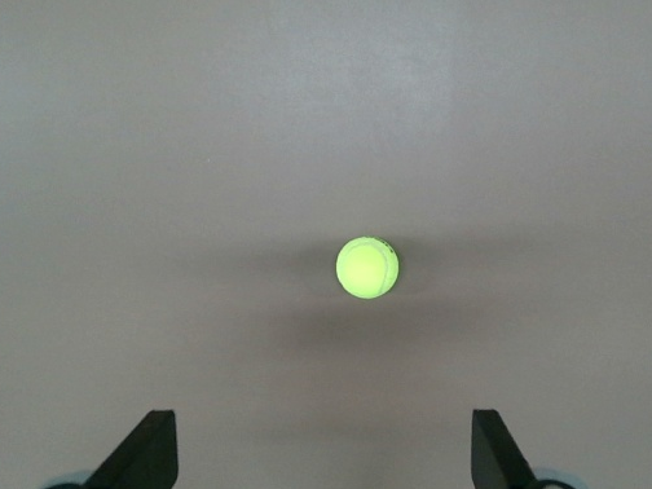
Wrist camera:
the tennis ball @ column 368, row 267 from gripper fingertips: 0.323 m
